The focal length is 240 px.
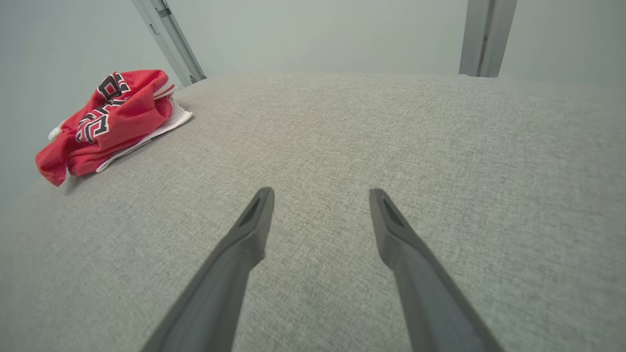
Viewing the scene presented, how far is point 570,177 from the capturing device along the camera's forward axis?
0.131 m

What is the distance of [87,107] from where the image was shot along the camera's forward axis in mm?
309

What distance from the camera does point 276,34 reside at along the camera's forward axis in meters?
0.685

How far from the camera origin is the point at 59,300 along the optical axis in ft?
0.554

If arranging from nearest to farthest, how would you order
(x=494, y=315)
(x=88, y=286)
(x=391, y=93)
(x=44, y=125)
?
(x=494, y=315) < (x=88, y=286) < (x=391, y=93) < (x=44, y=125)

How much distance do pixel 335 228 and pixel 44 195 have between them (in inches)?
15.53

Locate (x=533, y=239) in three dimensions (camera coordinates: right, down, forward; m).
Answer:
(0.106, 0.031, 0.112)

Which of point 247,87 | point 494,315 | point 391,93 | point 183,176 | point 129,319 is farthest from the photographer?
point 247,87

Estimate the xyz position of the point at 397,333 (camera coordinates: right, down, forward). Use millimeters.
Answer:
(36, 67, 101)

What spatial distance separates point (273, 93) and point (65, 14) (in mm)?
758

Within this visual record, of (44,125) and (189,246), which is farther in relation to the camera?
(44,125)

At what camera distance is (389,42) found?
0.539 m

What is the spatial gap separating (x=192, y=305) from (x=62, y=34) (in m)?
0.953

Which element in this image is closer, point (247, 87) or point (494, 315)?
point (494, 315)

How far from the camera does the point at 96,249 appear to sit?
193 millimetres

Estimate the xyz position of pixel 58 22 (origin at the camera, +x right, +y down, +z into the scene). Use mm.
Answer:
(-686, -412, 601)

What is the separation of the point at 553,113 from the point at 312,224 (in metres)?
0.199

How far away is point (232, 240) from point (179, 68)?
1.035 meters

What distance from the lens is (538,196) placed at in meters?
0.127

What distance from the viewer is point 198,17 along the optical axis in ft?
2.589

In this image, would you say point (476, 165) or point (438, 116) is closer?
point (476, 165)

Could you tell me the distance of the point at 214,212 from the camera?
0.181m

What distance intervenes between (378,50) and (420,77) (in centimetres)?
33.4
